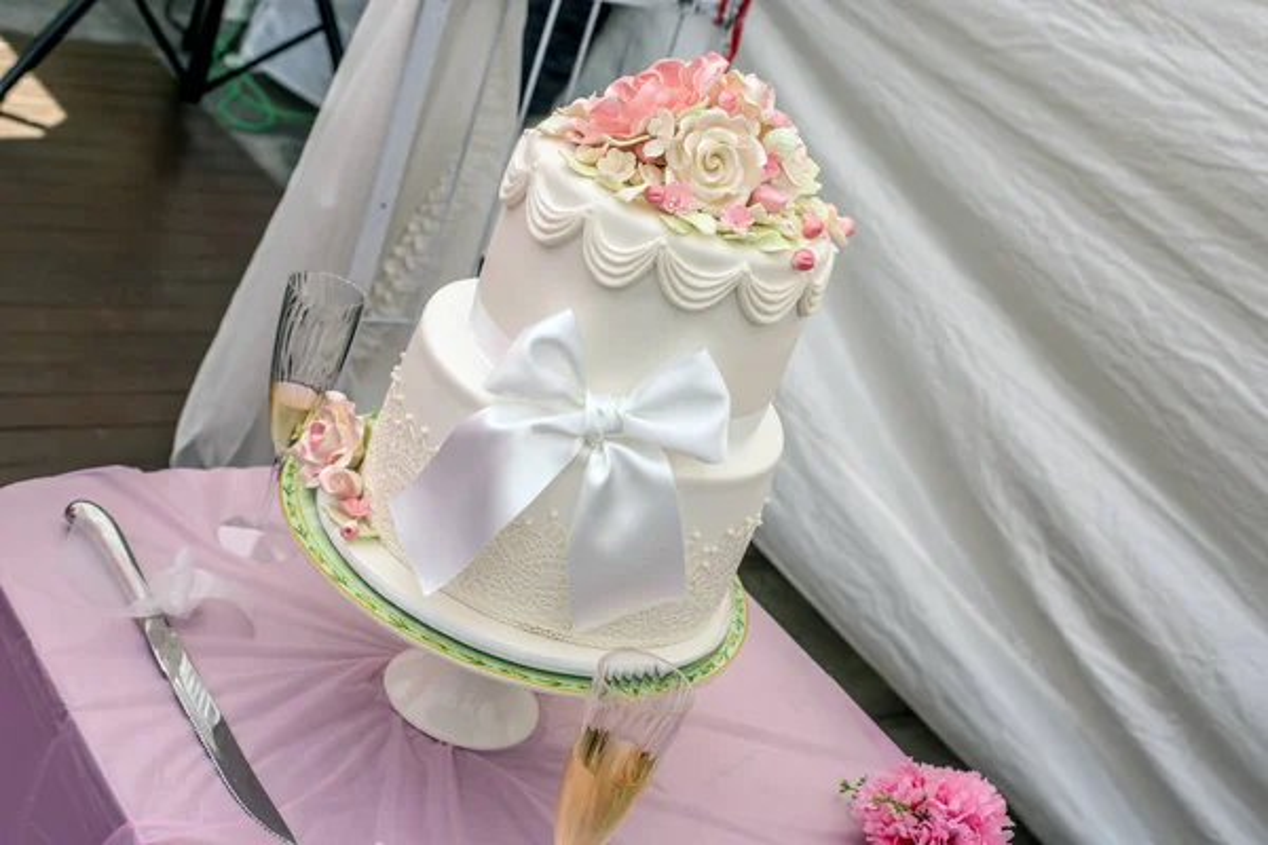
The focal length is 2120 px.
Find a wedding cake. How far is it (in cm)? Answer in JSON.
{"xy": [639, 301], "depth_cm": 128.0}
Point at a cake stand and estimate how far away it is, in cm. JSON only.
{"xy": [474, 647], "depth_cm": 130.2}
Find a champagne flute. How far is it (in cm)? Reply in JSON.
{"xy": [296, 389], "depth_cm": 139.6}
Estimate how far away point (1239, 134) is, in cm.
171.0
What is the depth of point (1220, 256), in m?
1.736
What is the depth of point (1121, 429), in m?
1.853
